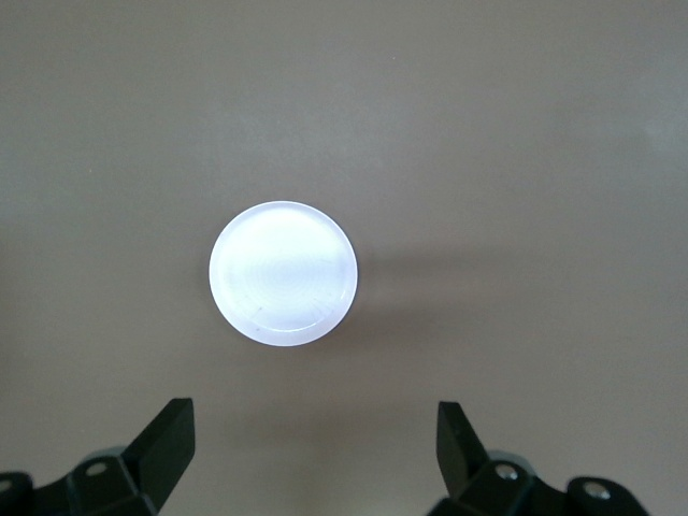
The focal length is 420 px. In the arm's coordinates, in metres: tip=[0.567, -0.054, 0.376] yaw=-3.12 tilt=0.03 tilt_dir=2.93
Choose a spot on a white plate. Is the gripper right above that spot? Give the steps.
White plate: at (283, 258)
Spot straight below the gripper: (327, 270)
Error right in the picture: about -0.058 m
Error up in the picture: about 0.016 m
Picture right, in the arm's axes = (cos(yaw), sin(yaw)) = (cos(-3.12), sin(-3.12)) = (-1.000, -0.022)
Picture up, in the arm's axes = (-sin(yaw), cos(yaw)) = (0.022, -1.000)
Move = error right * picture right + error up * picture up = -0.058 * (-1.000, -0.022) + 0.016 * (0.022, -1.000) = (0.058, -0.015) m
Goal = tip + move = (0.567, -0.054) + (0.058, -0.015) = (0.625, -0.069) m
Distance to move = sqrt(0.058^2 + (-0.015)^2) = 0.060 m
Lined up (within 0.02 m)? 0.060 >= 0.02, so no
